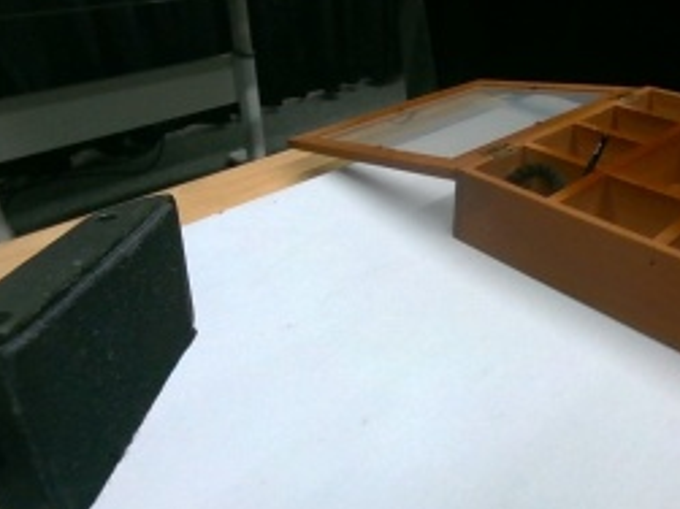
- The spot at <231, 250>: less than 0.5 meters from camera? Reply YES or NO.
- YES
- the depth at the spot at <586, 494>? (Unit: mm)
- 224 millimeters or so.
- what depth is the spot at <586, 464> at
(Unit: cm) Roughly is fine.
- The camera is 24 centimeters from the spot at <586, 464>.
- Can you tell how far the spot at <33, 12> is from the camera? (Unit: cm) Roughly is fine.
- 184 centimeters from the camera.
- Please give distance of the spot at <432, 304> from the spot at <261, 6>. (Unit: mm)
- Looks like 2314 millimeters.
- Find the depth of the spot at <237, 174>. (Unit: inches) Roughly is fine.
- 21 inches or so.
